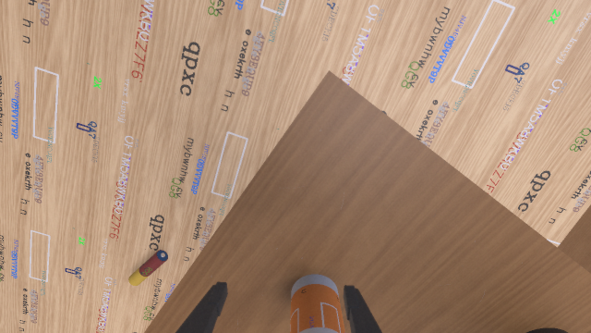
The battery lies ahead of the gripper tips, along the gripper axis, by 4.6 inches.
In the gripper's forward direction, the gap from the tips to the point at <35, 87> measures 5.0 inches.
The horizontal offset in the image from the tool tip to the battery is 6.2 inches left.
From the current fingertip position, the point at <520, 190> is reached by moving 8.9 inches right, 0.1 inches up and 5.5 inches forward.
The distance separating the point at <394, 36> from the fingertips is 8.4 inches.
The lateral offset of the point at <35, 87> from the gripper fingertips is 9.3 inches left.
